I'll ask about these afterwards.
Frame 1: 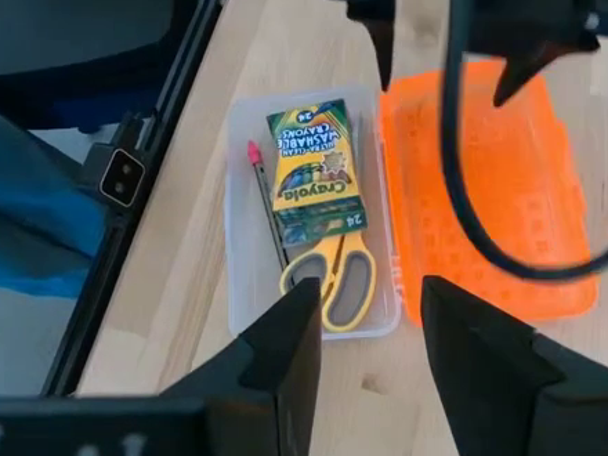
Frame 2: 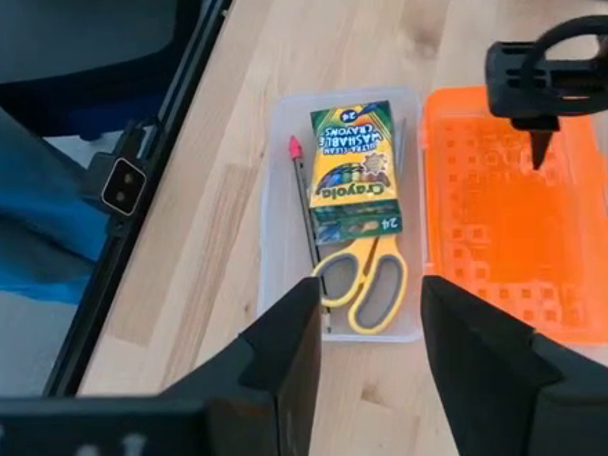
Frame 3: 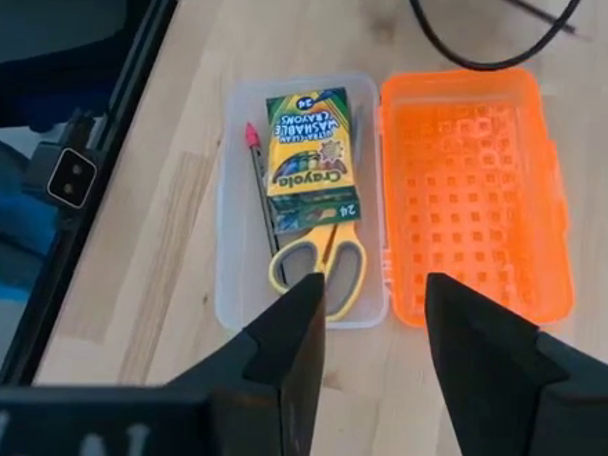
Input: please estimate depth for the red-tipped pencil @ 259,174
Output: about 41 cm
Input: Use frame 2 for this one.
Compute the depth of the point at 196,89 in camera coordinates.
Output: about 48 cm
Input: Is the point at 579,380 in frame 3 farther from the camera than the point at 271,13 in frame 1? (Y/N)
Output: N
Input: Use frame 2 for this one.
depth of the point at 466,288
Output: about 36 cm
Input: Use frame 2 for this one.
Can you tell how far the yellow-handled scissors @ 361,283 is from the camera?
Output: about 37 cm
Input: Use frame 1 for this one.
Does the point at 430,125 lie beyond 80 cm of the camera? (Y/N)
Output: N
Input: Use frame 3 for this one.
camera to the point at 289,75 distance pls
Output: about 44 cm
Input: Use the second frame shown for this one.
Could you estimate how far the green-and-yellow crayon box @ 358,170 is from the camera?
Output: about 36 cm
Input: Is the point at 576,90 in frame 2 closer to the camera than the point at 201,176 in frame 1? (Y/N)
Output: Y
